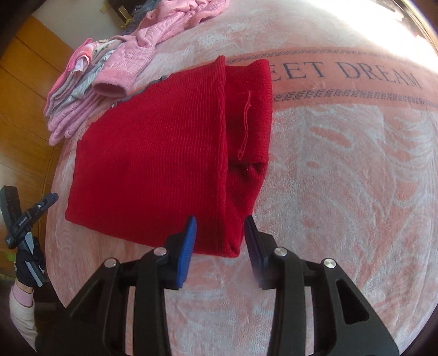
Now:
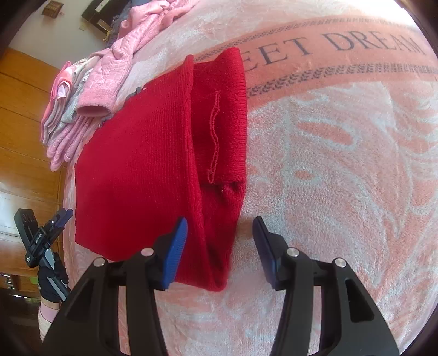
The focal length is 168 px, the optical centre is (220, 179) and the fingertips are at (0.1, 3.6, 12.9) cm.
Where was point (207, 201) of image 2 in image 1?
[230, 178]
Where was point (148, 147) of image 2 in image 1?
[177, 124]
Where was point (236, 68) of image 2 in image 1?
[266, 76]
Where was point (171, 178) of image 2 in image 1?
[201, 150]
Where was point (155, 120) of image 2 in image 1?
[186, 102]
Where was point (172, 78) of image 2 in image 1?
[203, 72]
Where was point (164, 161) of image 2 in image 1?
[194, 136]
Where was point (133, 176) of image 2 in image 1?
[157, 147]
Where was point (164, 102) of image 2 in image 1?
[196, 89]
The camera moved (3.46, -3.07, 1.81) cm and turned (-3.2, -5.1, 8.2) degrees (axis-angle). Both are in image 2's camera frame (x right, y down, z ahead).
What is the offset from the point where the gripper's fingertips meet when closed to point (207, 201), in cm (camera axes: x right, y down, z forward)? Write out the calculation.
In image 1: (230, 178)
Lens distortion: small
Corrected for the turn = (230, 178) rotated by (3.2, 5.1, -8.2) degrees = (244, 166)
Parallax in x = 244 − 207 = 37 px
Pixels from centre = 244 − 220 = 24 px
Depth = (focal length × move right − pixels from centre × move ahead) / parallax = (168 × 3.46 − 24 × 1.81) / 37 = (581.28 − 43.44) / 37 = 537.84 / 37 = 14.5 cm
Right of the camera = (x − centre x) × depth / focal length = (207 − 220) × 14.5 / 168 = -1.1 cm
Down from the camera = (y − centre y) × depth / focal length = (201 − 179) × 14.5 / 168 = 1.9 cm
From the fingertips = (right, down, depth) − fingertips = (-1.1, 1.9, 14.5) − (0.1, 3.6, 12.9) = (-1.2, -1.7, 1.6) cm
If I closed now, would that point be between the fingertips? no
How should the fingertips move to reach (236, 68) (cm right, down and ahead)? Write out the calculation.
In image 1: (266, 76)
Lens distortion: too large to triangulate
Estimated depth ≈ 13.7 cm
Right of the camera ≈ 1.6 cm
Down from the camera ≈ -10.9 cm
From the fingertips = (right, down, depth) − fingertips = (1.6, -10.9, 13.7) − (0.1, 3.6, 12.9) = (1.5, -14.5, 0.8) cm
If I closed now, would that point be between the fingertips? no
